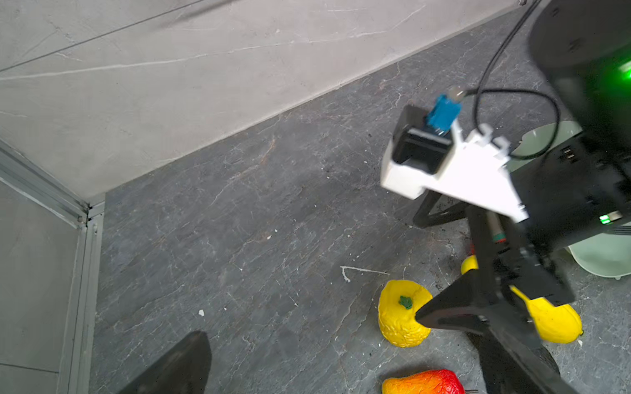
**At which pixel can you see any citrus, and how far away, in centimeters? If it isn't there, say 'NOT_FOUND'.**
column 401, row 318, 28.7 cm

**What depth would a depth sensor at the camera report for the point at column 304, row 299?**
38.6 cm.

